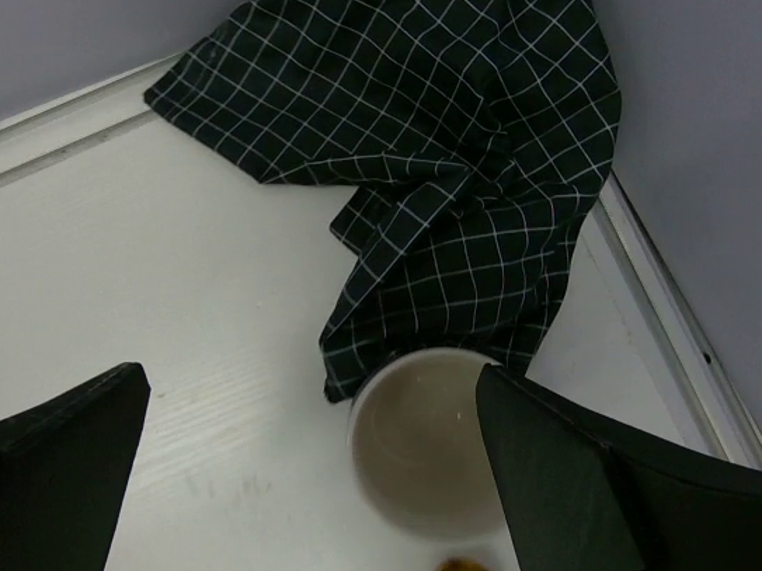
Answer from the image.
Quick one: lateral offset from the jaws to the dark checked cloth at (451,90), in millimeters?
Right by 80 mm

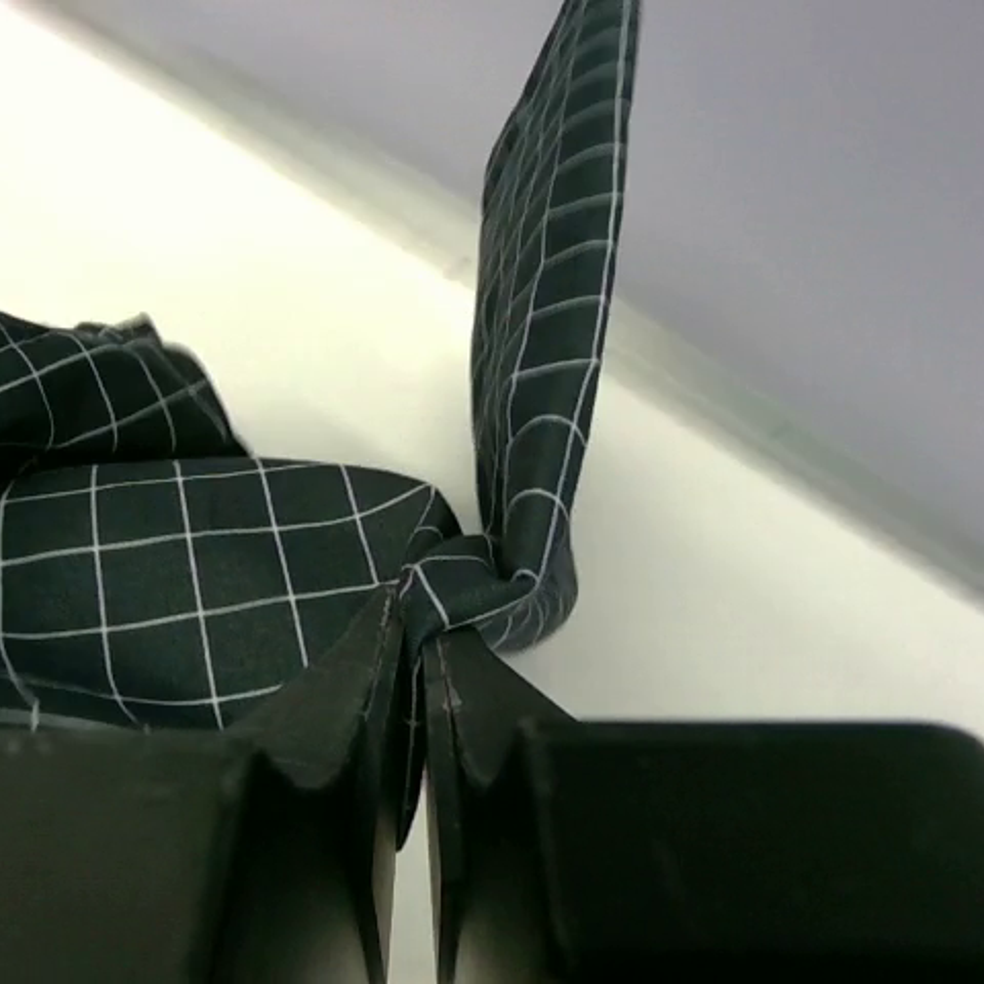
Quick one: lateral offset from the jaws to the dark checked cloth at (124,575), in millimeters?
Left by 114 mm

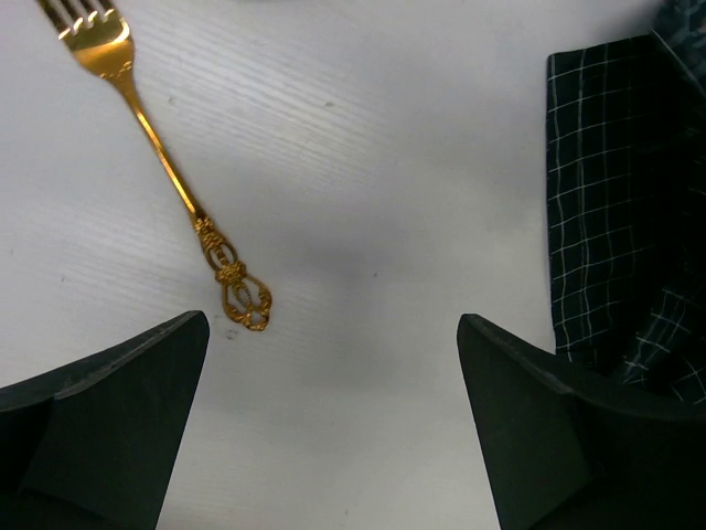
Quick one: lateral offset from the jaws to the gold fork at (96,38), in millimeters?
Left by 105 mm

